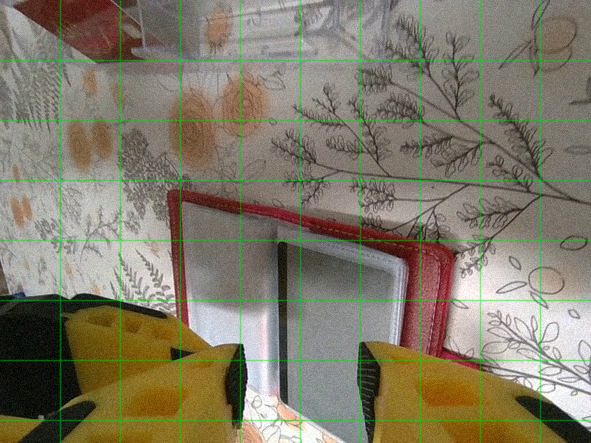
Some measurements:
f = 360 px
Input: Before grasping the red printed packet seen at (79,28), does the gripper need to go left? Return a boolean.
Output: True
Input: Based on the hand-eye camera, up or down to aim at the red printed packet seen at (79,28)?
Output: up
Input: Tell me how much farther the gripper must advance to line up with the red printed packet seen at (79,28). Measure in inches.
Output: 5.4
